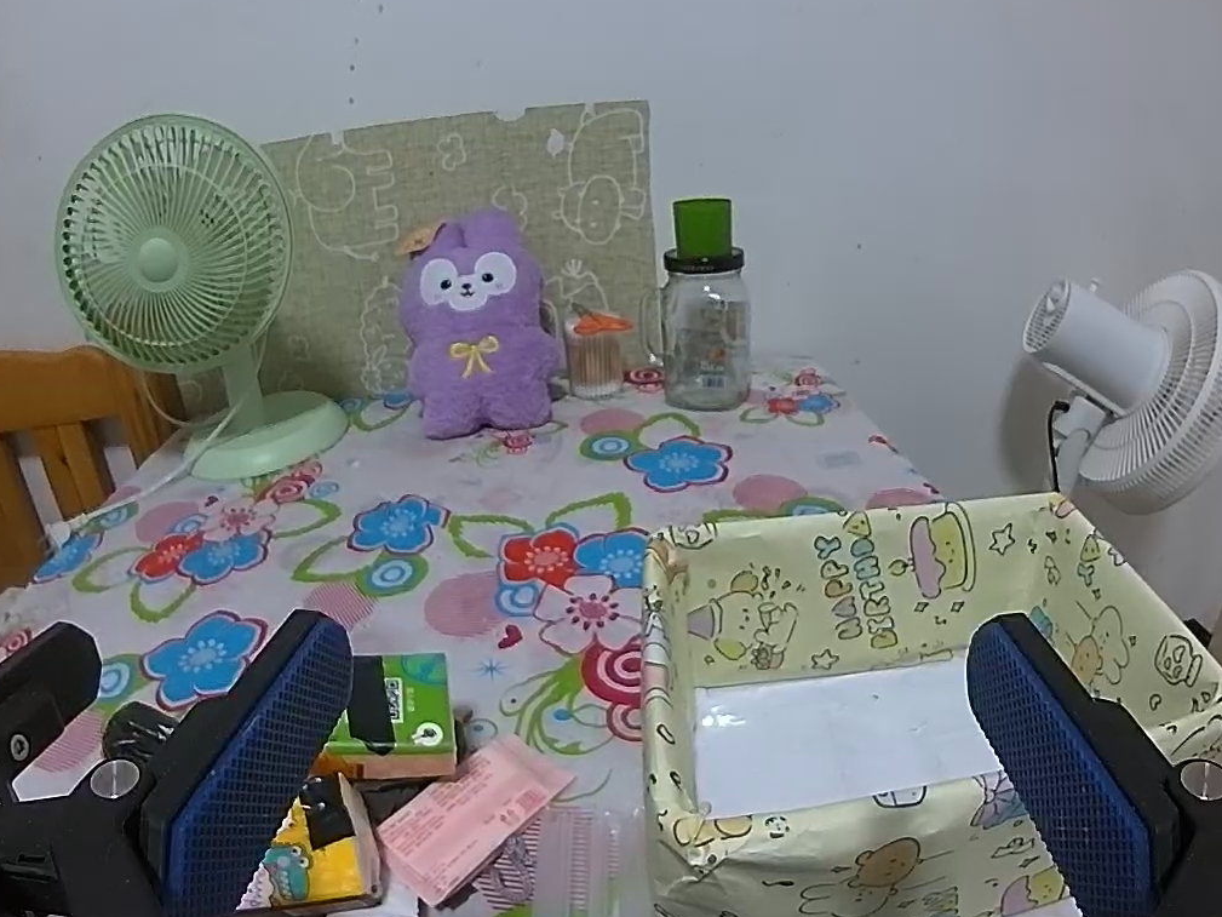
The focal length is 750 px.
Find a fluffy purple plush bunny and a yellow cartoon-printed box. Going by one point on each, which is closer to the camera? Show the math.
Fluffy purple plush bunny: pixel (485, 360), depth ≈ 64.0 cm
Yellow cartoon-printed box: pixel (868, 590), depth ≈ 31.5 cm
Compare the depths: 31.5 < 64.0
Answer: yellow cartoon-printed box
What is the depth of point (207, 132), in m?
0.469
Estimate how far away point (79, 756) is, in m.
0.279
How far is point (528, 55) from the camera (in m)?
0.675
